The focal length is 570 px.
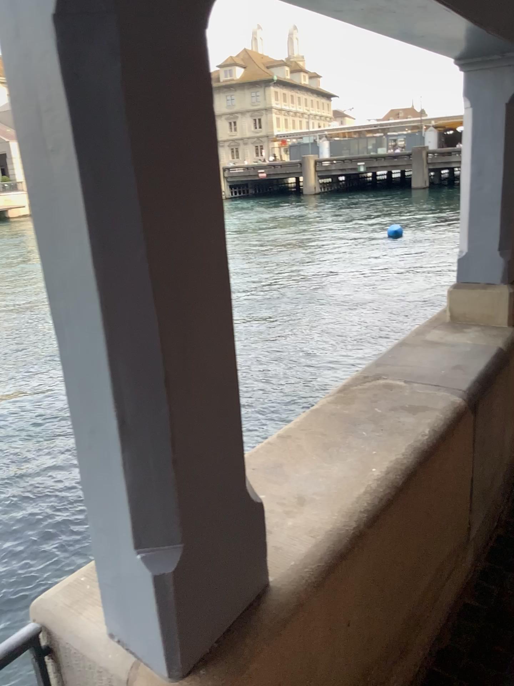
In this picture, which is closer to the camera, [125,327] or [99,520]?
[125,327]

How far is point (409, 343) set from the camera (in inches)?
92.2

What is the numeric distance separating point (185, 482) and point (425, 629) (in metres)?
1.30

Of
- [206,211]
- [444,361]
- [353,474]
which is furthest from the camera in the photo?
[444,361]

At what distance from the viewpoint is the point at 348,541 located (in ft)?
4.07

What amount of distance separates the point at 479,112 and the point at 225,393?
2026 mm

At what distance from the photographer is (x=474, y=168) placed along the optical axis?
2.45 metres

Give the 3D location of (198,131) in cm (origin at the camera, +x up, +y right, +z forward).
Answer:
(28, -8, 77)

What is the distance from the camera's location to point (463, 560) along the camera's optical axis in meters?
2.04

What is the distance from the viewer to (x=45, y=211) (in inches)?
30.6

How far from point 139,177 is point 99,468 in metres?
0.45

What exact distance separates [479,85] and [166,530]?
7.37ft

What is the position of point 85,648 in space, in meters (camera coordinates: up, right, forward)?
(-0.56, -0.30, 1.01)

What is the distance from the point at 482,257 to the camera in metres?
2.54

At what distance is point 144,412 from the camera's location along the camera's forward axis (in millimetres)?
802

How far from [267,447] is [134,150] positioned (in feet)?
3.52

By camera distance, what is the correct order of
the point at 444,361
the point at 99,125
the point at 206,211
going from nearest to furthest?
the point at 99,125 < the point at 206,211 < the point at 444,361

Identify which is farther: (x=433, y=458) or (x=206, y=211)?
(x=433, y=458)

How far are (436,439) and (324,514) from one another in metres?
0.53

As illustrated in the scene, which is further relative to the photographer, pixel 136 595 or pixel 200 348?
pixel 136 595

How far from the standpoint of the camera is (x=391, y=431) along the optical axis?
5.43ft

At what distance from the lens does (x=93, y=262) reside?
29.0 inches

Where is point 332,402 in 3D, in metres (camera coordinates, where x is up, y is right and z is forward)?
(-0.22, 0.25, 1.85)
